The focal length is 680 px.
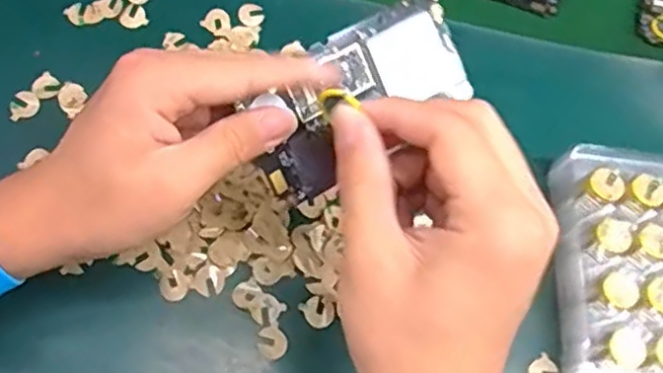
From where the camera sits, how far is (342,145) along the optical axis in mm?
296

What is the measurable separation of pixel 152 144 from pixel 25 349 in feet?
0.550

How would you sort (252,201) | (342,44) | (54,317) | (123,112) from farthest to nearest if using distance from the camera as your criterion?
(252,201) > (54,317) > (342,44) > (123,112)

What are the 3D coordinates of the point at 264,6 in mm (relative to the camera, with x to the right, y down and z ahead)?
(-48, -126, 467)

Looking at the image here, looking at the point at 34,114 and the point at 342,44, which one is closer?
the point at 342,44

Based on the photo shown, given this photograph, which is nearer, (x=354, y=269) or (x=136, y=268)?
(x=354, y=269)

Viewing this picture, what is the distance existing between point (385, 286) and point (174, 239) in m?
0.169

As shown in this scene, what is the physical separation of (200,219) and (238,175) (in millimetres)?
36

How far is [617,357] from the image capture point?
400mm

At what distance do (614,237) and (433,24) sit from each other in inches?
6.62

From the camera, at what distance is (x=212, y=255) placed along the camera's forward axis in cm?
40.3

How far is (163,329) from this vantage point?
1.273ft

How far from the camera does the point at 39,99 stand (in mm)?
414

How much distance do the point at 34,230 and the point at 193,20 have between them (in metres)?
0.216

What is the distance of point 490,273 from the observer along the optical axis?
0.261m

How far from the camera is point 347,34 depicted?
0.340 meters

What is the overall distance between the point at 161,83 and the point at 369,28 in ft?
0.391

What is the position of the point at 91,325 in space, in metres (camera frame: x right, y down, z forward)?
(-0.139, 0.080, 0.381)

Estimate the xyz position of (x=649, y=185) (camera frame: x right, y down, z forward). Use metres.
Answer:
(0.188, -0.002, 0.443)

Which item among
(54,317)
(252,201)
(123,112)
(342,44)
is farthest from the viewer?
(252,201)

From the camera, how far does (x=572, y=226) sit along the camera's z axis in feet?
1.420

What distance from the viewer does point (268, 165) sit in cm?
32.8
